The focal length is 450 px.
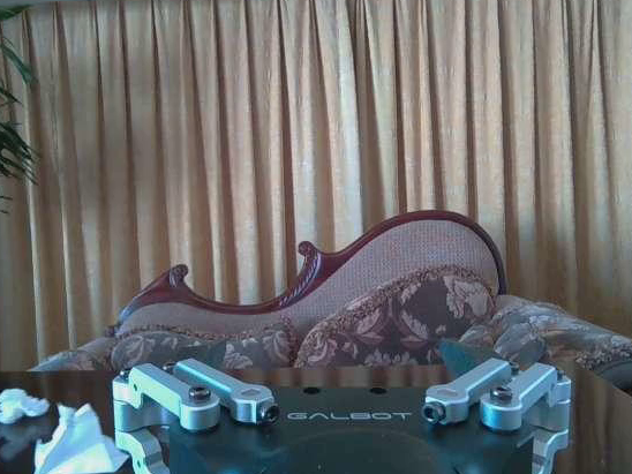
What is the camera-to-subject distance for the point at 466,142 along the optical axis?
2422 millimetres

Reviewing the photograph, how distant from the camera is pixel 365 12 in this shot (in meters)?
2.42

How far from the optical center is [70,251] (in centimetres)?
253.6

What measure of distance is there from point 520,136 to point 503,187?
28.0cm

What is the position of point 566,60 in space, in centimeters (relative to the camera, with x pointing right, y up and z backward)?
(130.4, 91.8, -234.9)

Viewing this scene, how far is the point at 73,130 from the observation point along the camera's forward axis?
2.52m

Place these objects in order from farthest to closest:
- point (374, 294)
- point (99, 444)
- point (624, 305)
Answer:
point (624, 305)
point (374, 294)
point (99, 444)

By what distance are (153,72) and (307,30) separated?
874 mm

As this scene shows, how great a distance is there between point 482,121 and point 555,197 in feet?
1.82

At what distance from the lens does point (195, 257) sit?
2.48m

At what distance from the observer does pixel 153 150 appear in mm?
2502

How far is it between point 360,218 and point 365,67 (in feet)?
2.71

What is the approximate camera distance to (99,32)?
2.50 meters

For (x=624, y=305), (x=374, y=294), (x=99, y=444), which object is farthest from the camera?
(x=624, y=305)

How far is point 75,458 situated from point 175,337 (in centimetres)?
132.0

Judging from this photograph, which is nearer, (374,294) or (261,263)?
(374,294)

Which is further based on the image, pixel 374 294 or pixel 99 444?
pixel 374 294

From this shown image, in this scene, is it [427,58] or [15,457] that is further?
[427,58]

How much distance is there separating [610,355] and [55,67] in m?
2.88

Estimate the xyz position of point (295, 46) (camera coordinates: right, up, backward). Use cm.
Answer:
(-10.8, 102.1, -242.3)

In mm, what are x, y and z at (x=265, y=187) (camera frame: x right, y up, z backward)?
(-273, 270, -2459)

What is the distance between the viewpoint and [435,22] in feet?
7.92

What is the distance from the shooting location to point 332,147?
2.43 meters
